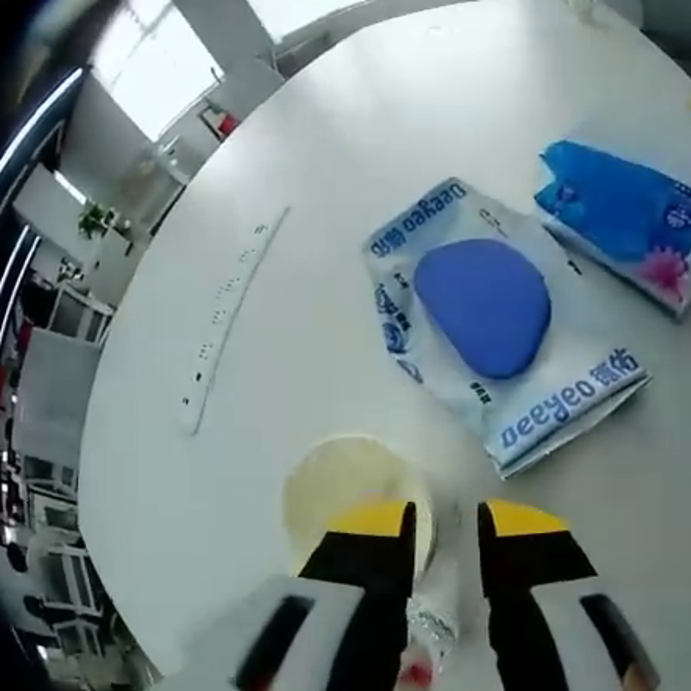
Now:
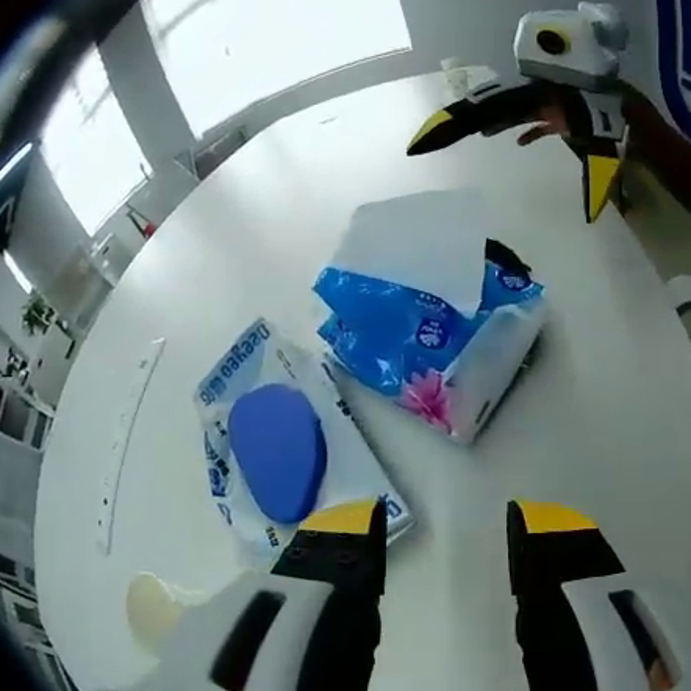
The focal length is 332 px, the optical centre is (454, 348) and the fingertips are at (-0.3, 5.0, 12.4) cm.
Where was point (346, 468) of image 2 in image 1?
[576, 324]
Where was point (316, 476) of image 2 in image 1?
[541, 331]
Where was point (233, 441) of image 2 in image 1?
[422, 294]
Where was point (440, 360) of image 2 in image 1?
[683, 240]
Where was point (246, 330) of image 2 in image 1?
[435, 188]
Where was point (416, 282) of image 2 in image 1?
[670, 170]
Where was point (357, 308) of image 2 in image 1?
[594, 181]
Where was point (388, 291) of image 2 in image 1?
[635, 172]
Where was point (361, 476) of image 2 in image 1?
[597, 332]
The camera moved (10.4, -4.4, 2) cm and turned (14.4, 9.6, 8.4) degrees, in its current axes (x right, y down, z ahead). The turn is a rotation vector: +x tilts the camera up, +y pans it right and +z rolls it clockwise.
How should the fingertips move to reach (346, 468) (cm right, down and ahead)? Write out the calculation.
Match in image 1: (576, 324)
Lens distortion: too large to triangulate
Estimated depth ~ 17.6 cm
Right of the camera ~ -6.2 cm
Down from the camera ~ 6.9 cm
From the fingertips = (right, down, depth) - fingertips = (-6.2, 6.9, 17.6) - (-0.3, 5.0, 12.4) = (-5.9, 1.9, 5.2) cm
Would closing now pinch that exact spot? no
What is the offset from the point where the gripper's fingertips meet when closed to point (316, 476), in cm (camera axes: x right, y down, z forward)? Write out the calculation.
Match in image 1: (541, 331)
Lens distortion: too large to triangulate
Estimated depth ~ 17.6 cm
Right of the camera ~ -8.2 cm
Down from the camera ~ 7.6 cm
From the fingertips = (right, down, depth) - fingertips = (-8.2, 7.6, 17.6) - (-0.3, 5.0, 12.4) = (-7.9, 2.6, 5.2) cm
Would closing now pinch that exact spot? no
